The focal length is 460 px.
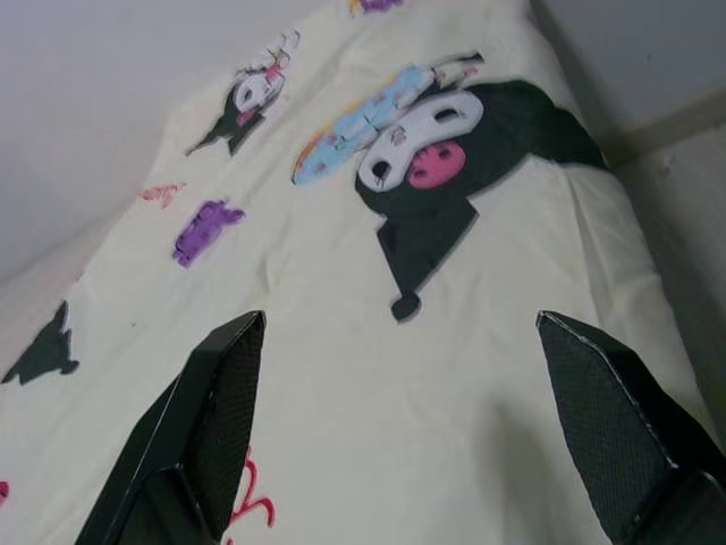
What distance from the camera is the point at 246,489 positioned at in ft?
0.768

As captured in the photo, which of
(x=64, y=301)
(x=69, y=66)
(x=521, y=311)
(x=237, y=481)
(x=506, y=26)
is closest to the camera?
(x=237, y=481)

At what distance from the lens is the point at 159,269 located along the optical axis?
503mm

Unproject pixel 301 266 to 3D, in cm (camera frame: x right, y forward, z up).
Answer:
(-4.5, 33.7, 0.1)

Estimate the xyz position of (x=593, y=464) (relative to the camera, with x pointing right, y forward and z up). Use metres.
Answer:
(0.043, 0.086, -0.037)

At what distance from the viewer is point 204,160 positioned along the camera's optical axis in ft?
2.197

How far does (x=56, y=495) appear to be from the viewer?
337 mm

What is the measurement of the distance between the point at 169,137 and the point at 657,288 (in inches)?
32.45

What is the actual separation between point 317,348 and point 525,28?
12.94 inches

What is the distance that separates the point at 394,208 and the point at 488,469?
0.591ft

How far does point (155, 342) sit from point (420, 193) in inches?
10.35

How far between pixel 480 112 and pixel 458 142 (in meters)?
0.032

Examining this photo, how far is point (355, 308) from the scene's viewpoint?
0.889 feet

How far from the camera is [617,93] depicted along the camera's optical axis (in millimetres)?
801

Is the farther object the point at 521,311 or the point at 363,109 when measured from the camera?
the point at 363,109

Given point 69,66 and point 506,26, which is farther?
point 69,66

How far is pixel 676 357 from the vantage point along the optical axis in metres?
0.180

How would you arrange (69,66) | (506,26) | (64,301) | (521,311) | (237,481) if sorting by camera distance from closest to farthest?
(237,481) < (521,311) < (506,26) < (64,301) < (69,66)

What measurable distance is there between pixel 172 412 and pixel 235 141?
0.611 meters

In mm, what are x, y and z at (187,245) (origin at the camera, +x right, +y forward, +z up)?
(-189, 497, 23)

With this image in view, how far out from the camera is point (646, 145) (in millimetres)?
855

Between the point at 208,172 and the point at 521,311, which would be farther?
the point at 208,172

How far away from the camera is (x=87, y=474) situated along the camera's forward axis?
33.1 centimetres
